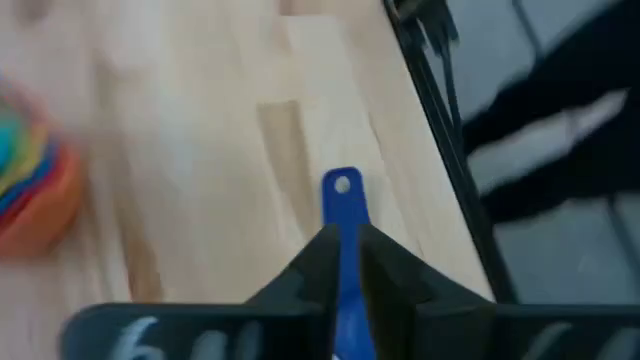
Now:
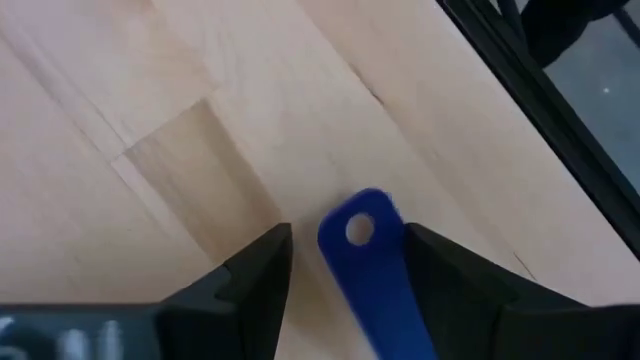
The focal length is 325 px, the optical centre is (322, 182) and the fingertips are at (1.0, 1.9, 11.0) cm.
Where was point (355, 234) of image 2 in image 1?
[339, 187]
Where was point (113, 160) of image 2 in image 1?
[250, 106]
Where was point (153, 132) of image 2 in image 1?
[271, 104]
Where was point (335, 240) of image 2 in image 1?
[329, 186]
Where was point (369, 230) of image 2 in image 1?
[347, 187]
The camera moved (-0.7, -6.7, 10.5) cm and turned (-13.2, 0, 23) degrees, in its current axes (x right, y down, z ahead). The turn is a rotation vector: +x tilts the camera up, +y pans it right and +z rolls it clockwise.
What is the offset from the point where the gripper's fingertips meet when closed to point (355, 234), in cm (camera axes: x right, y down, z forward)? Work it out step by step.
Match in image 1: (339, 187)
Lens distortion: small
Corrected for the turn = (339, 187) rotated by (13.2, 0, -23) degrees = (325, 106)
Shift in y = 106 - 234 = -128 px
Pixels from centre = 106 - 182 = -76 px
Depth = (focal length * move down - pixels from centre * move ahead) / shift = (325 * (-6.7) - (-76) * 10.5) / (-128) = (-2177.5 - (-798)) / (-128) = -1379.5 / (-128) = 10.8 cm
Right of the camera = (x - centre x) * depth / focal length = (355 - 322) * 10.8 / 325 = 1.1 cm
Down from the camera = (y - centre y) * depth / focal length = (234 - 182) * 10.8 / 325 = 1.7 cm
Offset = (right, down, depth) - fingertips = (1.1, 1.7, 10.8) - (1.0, 1.9, 11.0) = (0.1, -0.2, -0.2) cm
Would the fingertips close on that exact spot? yes
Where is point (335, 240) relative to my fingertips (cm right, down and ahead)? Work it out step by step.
Match in image 1: (329, 186)
Lens distortion: small
Corrected for the turn = (329, 186) rotated by (13.2, 0, -23) degrees = (315, 109)
Shift in y = 109 - 240 = -131 px
Pixels from centre = 109 - 182 = -73 px
Depth = (focal length * move down - pixels from centre * move ahead) / shift = (325 * (-6.7) - (-73) * 10.5) / (-131) = (-2177.5 - (-766.5)) / (-131) = -1411 / (-131) = 10.8 cm
Right of the camera = (x - centre x) * depth / focal length = (335 - 322) * 10.8 / 325 = 0.4 cm
Down from the camera = (y - centre y) * depth / focal length = (240 - 182) * 10.8 / 325 = 1.9 cm
Offset = (right, down, depth) - fingertips = (0.4, 1.9, 10.8) - (1.0, 1.9, 11.0) = (-0.6, 0.0, -0.2) cm
Would the fingertips close on that exact spot? yes
